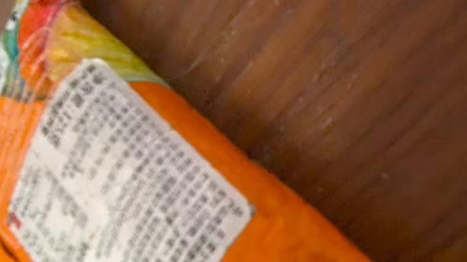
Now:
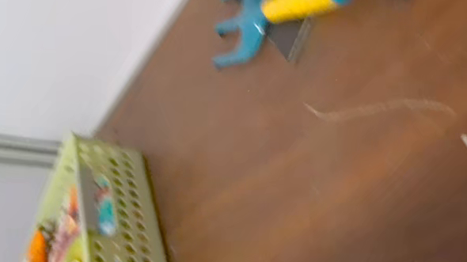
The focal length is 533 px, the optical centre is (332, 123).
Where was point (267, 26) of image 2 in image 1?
out of view
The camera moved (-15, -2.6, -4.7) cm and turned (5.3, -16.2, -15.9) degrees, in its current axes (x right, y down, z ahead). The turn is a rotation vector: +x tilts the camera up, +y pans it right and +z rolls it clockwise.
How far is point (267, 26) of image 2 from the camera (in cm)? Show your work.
Match in image 1: out of view, so can't triangulate
Depth ≈ 44.6 cm
